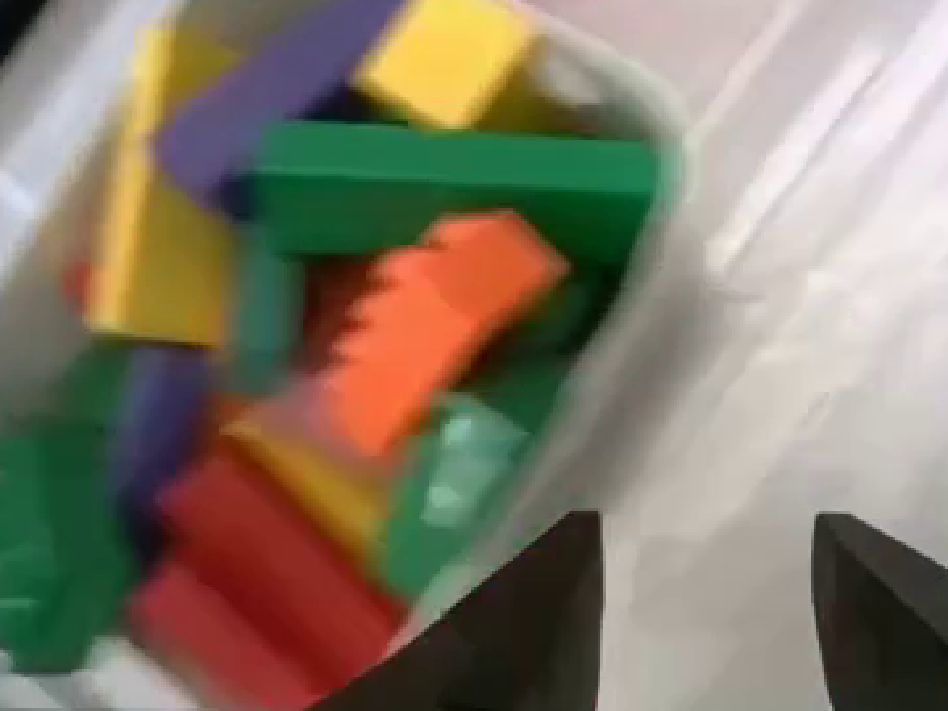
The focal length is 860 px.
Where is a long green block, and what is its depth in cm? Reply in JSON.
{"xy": [354, 180], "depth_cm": 17.8}
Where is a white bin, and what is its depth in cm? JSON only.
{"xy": [3, 338], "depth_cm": 22.0}
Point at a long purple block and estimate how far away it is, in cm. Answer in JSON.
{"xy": [285, 85], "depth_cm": 19.8}
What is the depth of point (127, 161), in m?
0.208
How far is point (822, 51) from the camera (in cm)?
25.9
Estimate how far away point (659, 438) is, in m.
0.256
